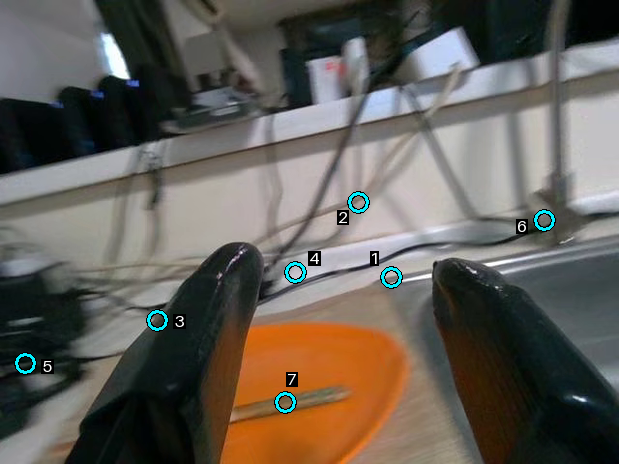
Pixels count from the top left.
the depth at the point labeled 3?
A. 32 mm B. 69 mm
B.
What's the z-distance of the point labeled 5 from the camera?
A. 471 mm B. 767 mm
A.
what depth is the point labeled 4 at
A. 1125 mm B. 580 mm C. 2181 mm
B.
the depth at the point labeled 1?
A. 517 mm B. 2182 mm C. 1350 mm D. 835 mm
A.
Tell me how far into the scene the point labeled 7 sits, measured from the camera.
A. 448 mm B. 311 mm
B.
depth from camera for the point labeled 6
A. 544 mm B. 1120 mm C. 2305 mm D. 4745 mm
A.
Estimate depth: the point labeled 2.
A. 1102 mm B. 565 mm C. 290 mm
B.
